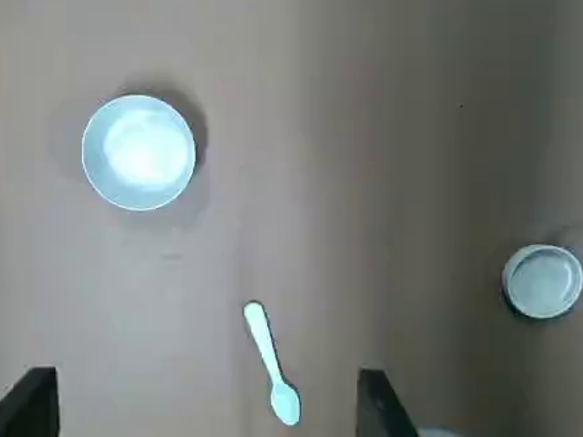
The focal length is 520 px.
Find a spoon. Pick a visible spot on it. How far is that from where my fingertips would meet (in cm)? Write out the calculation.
Where the fingertips would meet: pixel (210, 378), depth ~ 15.6 cm
Spoon: pixel (271, 363), depth ~ 61.1 cm
Forward = object depth - fingertip depth = 61.1 - 15.6 = 45.5 cm
Right of the fingertips ~ 4.9 cm
Down from the fingertips ~ 13.1 cm
Distance = sqrt(forward**2 + right**2 + down**2) = sqrt(45.5**2 + 4.9**2 + 13.1**2) = 47.6 cm
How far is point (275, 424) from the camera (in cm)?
62.6
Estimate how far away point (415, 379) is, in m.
0.613
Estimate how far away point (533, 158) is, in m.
0.569
